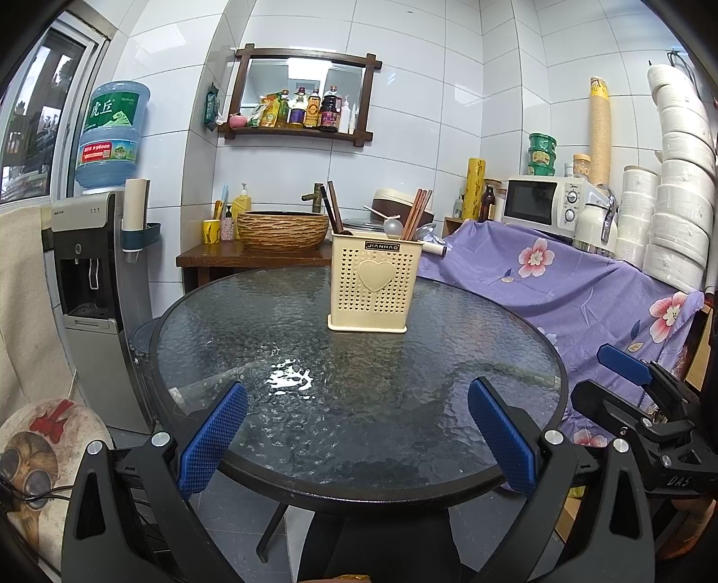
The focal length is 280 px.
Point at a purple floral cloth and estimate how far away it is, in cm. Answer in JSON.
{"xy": [584, 300], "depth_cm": 61.9}
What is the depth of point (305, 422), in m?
0.252
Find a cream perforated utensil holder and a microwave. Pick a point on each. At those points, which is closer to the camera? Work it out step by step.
Cream perforated utensil holder: at (372, 270), depth: about 42.0 cm
Microwave: at (542, 203), depth: about 91.0 cm
Depths: 42.0 < 91.0
Closer to the camera: cream perforated utensil holder
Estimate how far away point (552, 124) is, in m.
1.037
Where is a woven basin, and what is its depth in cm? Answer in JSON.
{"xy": [278, 231], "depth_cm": 93.3}
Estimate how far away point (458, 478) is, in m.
0.189
